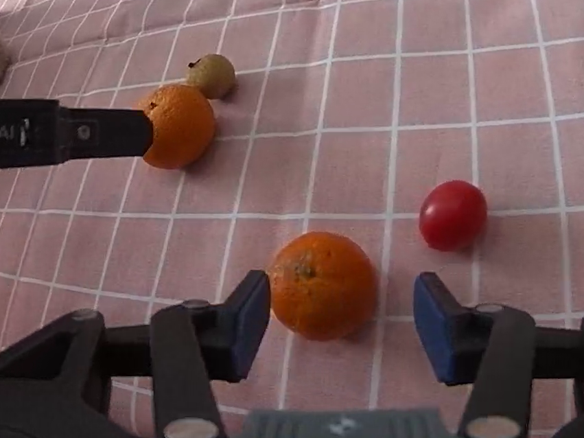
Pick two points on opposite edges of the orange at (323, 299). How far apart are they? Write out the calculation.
Real span ≈ 4.2 cm
Endpoints: (317, 231), (328, 340)
Span in the image = √((328 − 317)² + (340 − 231)²) = 110 px
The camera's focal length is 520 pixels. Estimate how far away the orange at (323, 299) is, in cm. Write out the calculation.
Depth = focal length × real span ÷ span in the image = 520 × 4.2 ÷ 110 = 19.9 cm
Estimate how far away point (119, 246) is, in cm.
26.1
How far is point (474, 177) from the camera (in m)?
0.228
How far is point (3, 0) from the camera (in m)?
0.486
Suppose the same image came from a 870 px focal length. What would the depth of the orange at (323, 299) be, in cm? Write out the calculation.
Depth = focal length × real span ÷ span in the image = 870 × 4.2 ÷ 110 = 33.2 cm
